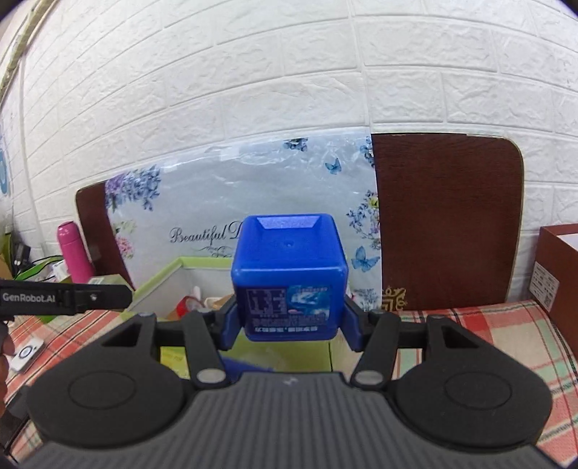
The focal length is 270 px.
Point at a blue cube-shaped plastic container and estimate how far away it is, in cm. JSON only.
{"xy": [289, 271], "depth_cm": 10.6}
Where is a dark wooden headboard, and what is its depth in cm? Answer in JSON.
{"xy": [450, 191], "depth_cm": 28.8}
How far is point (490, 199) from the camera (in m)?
0.27
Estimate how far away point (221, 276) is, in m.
0.41
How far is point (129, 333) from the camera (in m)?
0.07
